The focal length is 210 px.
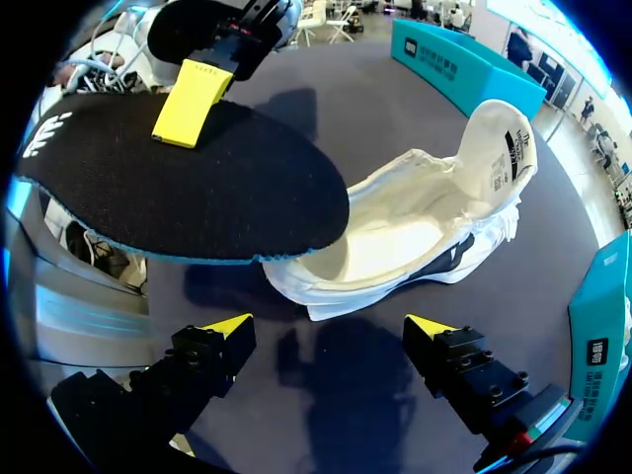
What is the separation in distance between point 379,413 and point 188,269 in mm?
292

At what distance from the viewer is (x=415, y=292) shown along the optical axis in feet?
0.664

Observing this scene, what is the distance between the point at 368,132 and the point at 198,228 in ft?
0.992

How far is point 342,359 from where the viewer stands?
18.5cm

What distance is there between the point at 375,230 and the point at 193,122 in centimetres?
17.1

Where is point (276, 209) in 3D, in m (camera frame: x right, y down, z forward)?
(-0.022, -0.014, 0.085)

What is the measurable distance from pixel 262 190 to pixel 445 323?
0.705 feet

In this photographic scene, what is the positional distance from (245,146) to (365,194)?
0.096 metres

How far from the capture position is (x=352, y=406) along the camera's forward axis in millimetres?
165

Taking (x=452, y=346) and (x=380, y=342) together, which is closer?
(x=452, y=346)

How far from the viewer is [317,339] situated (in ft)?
0.638

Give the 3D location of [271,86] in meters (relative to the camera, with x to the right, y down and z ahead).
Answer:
(-0.142, -0.379, 0.384)

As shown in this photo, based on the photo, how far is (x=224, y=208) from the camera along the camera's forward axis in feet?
0.225

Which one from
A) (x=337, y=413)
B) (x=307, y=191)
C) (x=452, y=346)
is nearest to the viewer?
(x=452, y=346)

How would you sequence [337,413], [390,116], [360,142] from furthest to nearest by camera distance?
[390,116] > [360,142] > [337,413]

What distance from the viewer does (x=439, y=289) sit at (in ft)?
0.657

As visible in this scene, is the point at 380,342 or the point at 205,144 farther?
the point at 380,342

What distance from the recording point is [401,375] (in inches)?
6.81

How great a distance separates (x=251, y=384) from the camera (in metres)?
0.179

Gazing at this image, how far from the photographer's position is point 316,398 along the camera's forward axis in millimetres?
171

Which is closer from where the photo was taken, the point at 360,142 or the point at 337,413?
the point at 337,413

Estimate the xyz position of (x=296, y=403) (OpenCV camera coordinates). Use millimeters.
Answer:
(-35, 170, 170)

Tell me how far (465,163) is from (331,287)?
131mm
